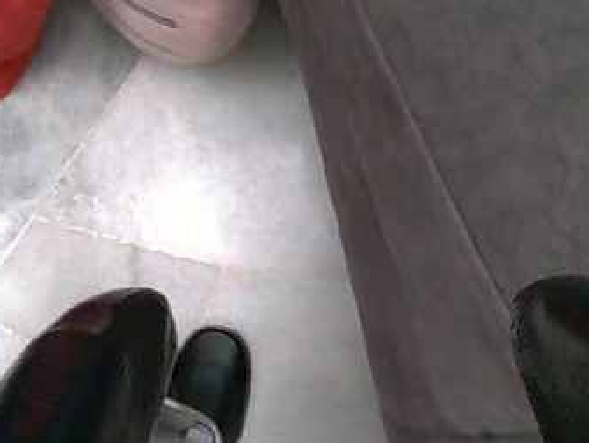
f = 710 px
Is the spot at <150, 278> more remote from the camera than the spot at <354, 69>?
yes
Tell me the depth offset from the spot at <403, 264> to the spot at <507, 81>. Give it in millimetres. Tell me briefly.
Roughly -41 mm.
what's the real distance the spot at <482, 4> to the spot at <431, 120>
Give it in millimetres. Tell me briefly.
About 41 mm, straight-line.
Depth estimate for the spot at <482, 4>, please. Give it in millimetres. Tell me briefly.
233 mm.
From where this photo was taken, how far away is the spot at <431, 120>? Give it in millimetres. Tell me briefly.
Looks like 246 mm.
